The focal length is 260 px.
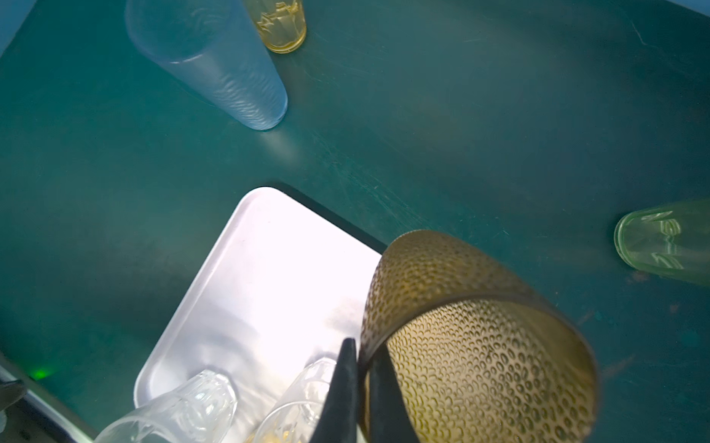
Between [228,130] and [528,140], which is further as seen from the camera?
[228,130]

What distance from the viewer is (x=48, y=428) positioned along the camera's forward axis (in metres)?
0.304

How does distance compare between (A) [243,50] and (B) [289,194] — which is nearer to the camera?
(A) [243,50]

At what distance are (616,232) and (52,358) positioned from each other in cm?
65.0

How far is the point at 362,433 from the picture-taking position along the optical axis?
7.5 centimetres

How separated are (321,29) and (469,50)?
7.27 inches

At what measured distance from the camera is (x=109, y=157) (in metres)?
0.322

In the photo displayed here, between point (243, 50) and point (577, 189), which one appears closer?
point (243, 50)

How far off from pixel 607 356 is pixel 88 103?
67.2 cm

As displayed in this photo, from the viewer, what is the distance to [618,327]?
271mm

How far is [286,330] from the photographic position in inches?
11.53

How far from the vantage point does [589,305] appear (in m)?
0.274

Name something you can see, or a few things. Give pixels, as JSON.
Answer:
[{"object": "brown dimpled tumbler", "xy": [481, 349]}]

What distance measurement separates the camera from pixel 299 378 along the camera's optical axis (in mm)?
285

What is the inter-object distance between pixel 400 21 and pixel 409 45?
3.2cm

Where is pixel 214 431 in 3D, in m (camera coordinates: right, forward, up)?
(-0.131, 0.252, -0.182)

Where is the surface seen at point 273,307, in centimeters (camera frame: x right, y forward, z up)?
(-9.1, 29.5, -9.0)

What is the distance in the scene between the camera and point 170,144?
0.317 m
